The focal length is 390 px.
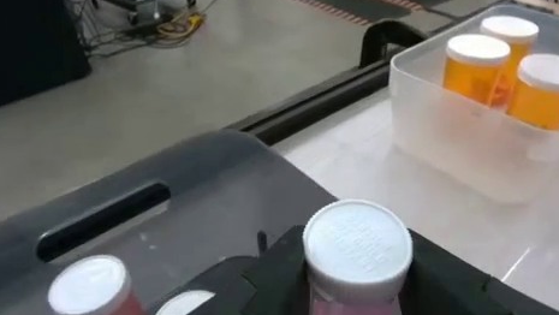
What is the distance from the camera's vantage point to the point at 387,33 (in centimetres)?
41.9

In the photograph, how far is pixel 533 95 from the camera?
0.246 meters

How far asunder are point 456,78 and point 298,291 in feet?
0.870

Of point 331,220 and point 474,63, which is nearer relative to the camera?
point 331,220

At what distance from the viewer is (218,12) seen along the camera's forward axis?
3017 mm

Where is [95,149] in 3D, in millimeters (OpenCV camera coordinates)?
(-801, -32, 1796)

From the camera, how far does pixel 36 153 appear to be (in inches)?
71.43

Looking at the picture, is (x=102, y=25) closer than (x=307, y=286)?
No

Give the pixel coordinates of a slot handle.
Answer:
(99, 220)

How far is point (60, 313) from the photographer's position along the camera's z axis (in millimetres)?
144

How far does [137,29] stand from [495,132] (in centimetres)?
288.3

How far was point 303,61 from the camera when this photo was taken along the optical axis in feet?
7.564

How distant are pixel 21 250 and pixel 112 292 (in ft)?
0.138

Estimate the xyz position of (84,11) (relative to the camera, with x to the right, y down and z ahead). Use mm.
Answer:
(-1416, -1067, 3045)

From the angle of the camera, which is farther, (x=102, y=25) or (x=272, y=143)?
(x=102, y=25)

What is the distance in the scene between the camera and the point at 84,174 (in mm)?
1668

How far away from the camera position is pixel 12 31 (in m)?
2.034

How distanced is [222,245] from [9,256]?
10.0 centimetres
